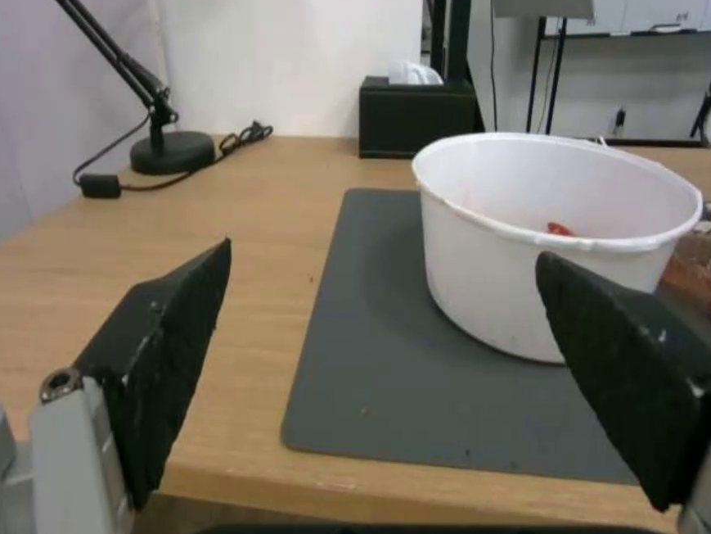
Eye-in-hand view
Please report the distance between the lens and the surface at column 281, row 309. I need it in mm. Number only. 378
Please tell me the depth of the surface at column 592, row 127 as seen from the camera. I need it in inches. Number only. 114.7
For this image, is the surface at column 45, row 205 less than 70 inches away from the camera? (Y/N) Y
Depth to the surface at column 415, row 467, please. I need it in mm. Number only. 251
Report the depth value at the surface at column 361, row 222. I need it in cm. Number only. 51.6
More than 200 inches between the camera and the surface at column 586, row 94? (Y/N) N
